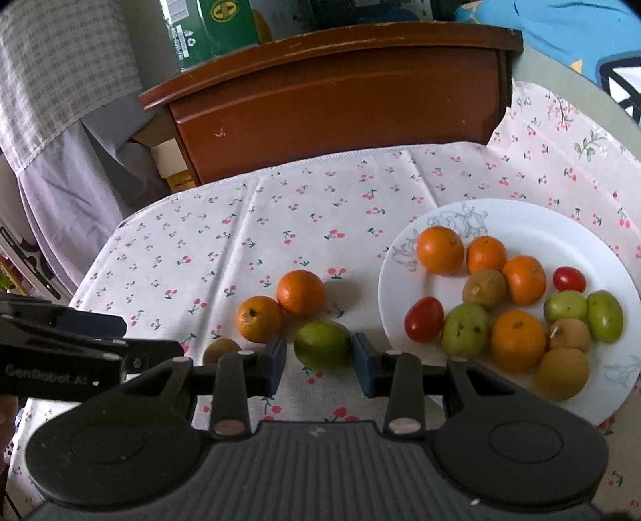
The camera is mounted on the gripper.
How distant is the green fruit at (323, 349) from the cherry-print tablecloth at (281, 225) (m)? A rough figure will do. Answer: about 0.17 meters
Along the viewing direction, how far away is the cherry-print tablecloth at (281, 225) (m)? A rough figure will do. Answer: about 0.29 meters
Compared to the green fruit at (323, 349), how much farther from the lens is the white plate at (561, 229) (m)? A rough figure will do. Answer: about 0.05 meters
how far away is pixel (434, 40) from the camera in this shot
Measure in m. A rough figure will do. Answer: about 0.24 meters
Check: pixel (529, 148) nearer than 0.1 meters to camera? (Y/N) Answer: N
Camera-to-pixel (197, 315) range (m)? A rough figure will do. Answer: about 0.23 meters
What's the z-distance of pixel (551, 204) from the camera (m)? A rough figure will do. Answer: about 0.23 meters
